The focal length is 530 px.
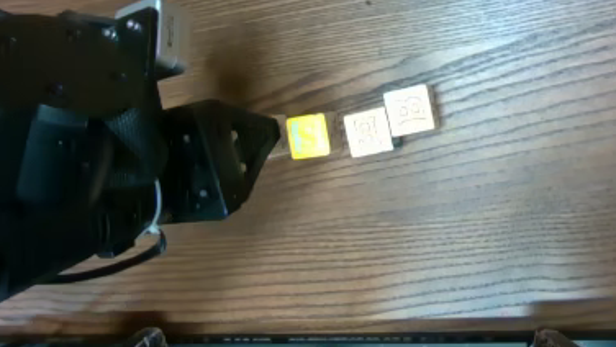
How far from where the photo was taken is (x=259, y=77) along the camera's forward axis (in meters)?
0.420

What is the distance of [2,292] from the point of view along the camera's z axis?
0.712ft

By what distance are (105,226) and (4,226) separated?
5.0 cm

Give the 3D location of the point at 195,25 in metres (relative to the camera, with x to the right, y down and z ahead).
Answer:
(-0.090, -0.120, 0.435)

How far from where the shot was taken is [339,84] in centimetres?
39.6

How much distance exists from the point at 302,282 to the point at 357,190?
0.090 m

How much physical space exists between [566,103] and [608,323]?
0.146 metres

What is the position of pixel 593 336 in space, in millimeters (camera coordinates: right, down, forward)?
(181, 103, 325)

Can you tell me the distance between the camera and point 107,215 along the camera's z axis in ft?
0.820

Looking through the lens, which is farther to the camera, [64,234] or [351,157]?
[351,157]

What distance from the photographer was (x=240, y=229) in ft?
1.461

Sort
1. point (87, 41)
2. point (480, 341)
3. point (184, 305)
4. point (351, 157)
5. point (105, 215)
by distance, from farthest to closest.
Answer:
point (184, 305)
point (351, 157)
point (480, 341)
point (105, 215)
point (87, 41)

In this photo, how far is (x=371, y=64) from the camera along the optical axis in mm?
385

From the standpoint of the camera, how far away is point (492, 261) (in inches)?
14.65

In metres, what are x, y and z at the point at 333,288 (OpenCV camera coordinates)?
(0.021, 0.091, 0.422)

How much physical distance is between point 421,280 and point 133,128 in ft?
0.843

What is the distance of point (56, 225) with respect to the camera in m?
0.224

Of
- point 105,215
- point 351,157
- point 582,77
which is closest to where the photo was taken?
point 105,215

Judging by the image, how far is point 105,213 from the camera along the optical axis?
0.249m

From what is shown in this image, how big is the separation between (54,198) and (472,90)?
268 millimetres

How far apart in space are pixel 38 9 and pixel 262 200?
27.4 cm

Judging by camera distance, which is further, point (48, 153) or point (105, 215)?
point (105, 215)

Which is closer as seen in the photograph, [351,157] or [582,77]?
[582,77]
